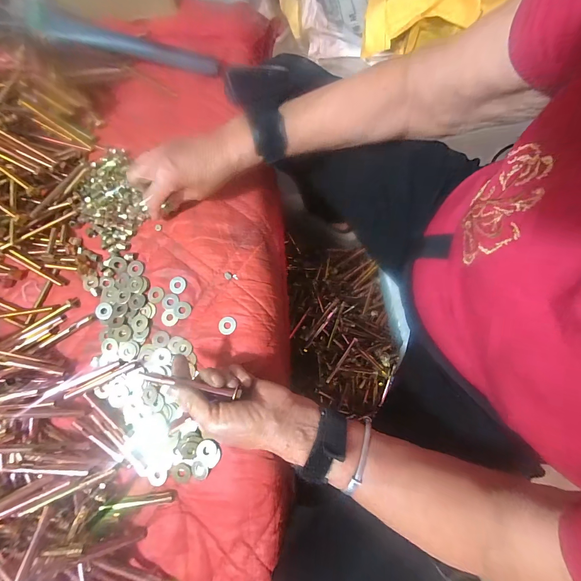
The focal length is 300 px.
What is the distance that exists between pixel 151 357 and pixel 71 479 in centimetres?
14.2

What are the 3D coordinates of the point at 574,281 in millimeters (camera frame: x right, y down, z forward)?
(191, -6, 200)

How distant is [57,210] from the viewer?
0.40 meters

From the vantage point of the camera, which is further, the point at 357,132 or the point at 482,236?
the point at 357,132

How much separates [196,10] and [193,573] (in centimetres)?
75.3

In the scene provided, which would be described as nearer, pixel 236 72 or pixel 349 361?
pixel 236 72

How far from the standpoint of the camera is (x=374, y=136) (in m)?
0.33

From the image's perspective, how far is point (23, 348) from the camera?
37.0 cm

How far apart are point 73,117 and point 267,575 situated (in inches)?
25.60

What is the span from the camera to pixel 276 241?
1.380 feet

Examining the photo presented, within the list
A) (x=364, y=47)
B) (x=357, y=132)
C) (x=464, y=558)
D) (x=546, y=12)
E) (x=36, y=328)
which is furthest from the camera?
(x=364, y=47)

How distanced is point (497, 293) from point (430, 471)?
0.17 m

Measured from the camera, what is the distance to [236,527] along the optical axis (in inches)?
12.34

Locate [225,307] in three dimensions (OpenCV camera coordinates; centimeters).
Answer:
(-8.2, 2.2, 37.1)

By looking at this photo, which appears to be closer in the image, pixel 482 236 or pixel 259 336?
pixel 482 236

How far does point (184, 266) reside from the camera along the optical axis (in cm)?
38.4

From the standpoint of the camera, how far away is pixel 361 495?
26.1 centimetres

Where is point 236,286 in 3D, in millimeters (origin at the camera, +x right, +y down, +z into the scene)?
(-68, -5, 374)

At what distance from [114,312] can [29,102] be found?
33.0cm

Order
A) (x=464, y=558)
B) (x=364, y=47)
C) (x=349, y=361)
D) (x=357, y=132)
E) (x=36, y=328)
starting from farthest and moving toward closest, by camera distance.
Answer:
(x=364, y=47), (x=349, y=361), (x=36, y=328), (x=357, y=132), (x=464, y=558)

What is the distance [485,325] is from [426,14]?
102.1 cm

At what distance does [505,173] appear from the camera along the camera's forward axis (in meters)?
0.25

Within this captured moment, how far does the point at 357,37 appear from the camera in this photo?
3.081 feet
